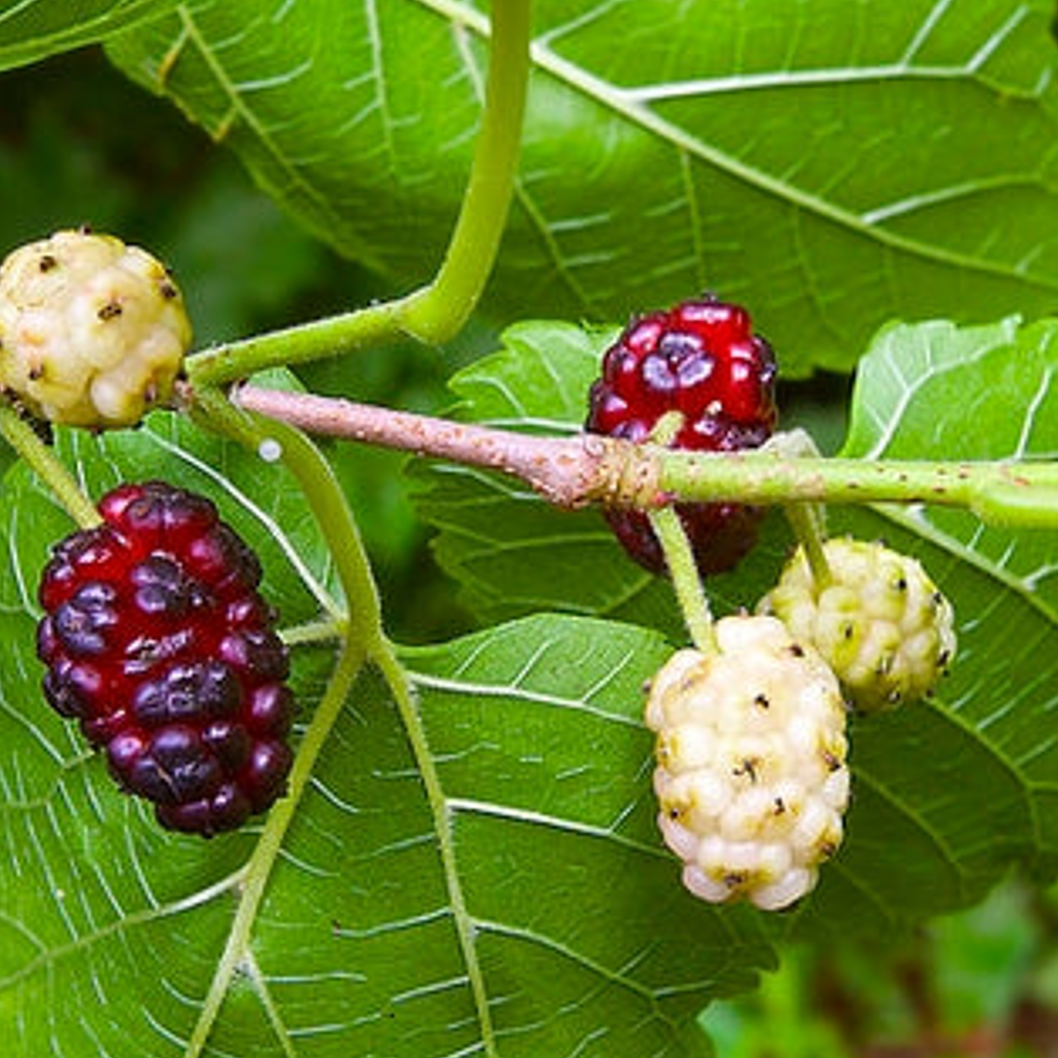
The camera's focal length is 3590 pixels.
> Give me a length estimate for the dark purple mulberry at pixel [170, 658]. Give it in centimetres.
approximately 2 centimeters
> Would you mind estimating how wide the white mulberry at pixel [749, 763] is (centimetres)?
approximately 1 centimeter
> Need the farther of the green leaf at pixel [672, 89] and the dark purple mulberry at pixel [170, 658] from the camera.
the green leaf
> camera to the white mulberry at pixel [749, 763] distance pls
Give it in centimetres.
approximately 20 centimeters
